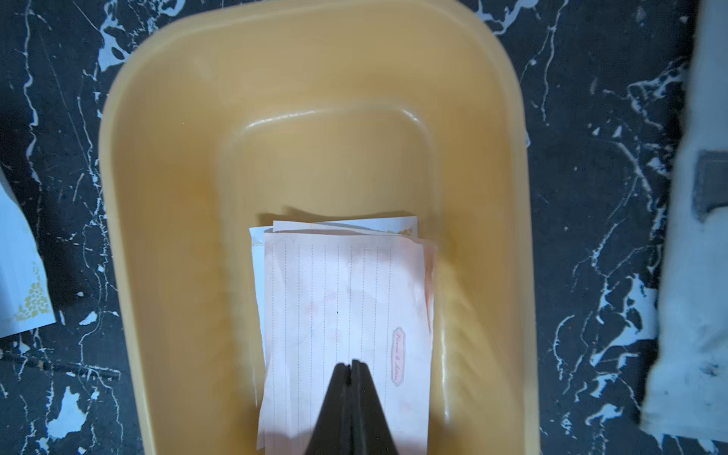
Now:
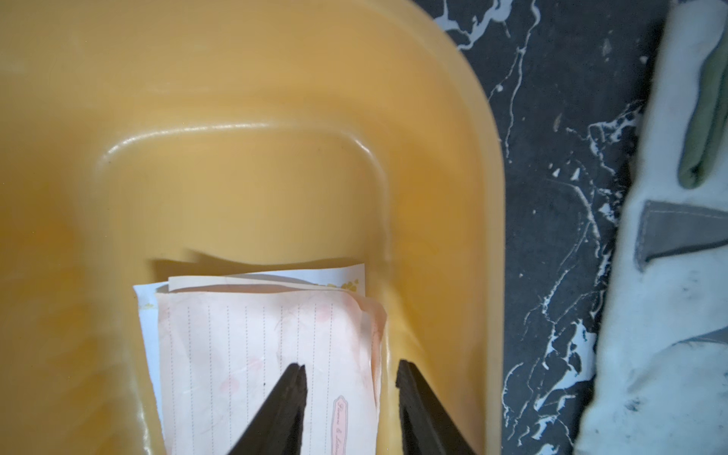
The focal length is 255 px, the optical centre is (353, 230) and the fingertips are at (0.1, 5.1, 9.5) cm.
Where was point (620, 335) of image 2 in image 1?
[683, 286]
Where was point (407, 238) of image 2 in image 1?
[452, 190]
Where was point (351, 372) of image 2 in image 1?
[408, 306]
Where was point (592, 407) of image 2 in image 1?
[658, 365]
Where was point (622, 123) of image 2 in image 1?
[666, 79]
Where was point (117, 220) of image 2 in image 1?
[239, 184]
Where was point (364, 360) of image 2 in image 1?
[419, 294]
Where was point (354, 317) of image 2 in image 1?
[409, 258]
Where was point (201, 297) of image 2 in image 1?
[294, 237]
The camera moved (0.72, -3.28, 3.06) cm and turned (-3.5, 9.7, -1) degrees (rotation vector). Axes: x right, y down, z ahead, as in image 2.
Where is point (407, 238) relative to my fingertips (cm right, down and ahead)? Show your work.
In image 1: (452, 190)
Lens distortion: small
Corrected for the turn = (452, 190) rotated by (3.5, -9.7, 1) degrees = (407, 178)
Parallax in y = 178 - 238 = -60 px
Pixels from centre = 178 - 230 = -52 px
Depth = (focal length * move down - pixels from centre * move ahead) / parallax = (255 * (-3.28) - (-52) * 3.06) / (-60) = (-836.4 - (-159.12)) / (-60) = -677.28 / (-60) = 11.3 cm
Right of the camera = (x - centre x) * depth / focal length = (407 - 353) * 11.3 / 255 = 2.4 cm
Down from the camera = (y - centre y) * depth / focal length = (238 - 230) * 11.3 / 255 = 0.4 cm
Offset = (right, down, depth) - fingertips = (2.4, 0.4, 11.3) - (0.1, 5.1, 9.5) = (2.3, -4.7, 1.8) cm
Between the fingers? no
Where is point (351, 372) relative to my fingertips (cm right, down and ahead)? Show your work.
In image 1: (408, 306)
Lens distortion: small
Corrected for the turn = (408, 306) rotated by (3.5, -9.7, 1) degrees = (362, 288)
Parallax in y = 288 - 372 = -84 px
Pixels from centre = 288 - 230 = 58 px
Depth = (focal length * move down - pixels from centre * move ahead) / parallax = (255 * (-3.28) - 58 * 3.06) / (-84) = (-836.4 - 177.48) / (-84) = -1013.88 / (-84) = 12.1 cm
Right of the camera ≈ -0.1 cm
Down from the camera ≈ 6.3 cm
Offset = (right, down, depth) - fingertips = (-0.1, 6.3, 12.1) - (0.1, 5.1, 9.5) = (-0.2, 1.2, 2.6) cm
Between the fingers? no
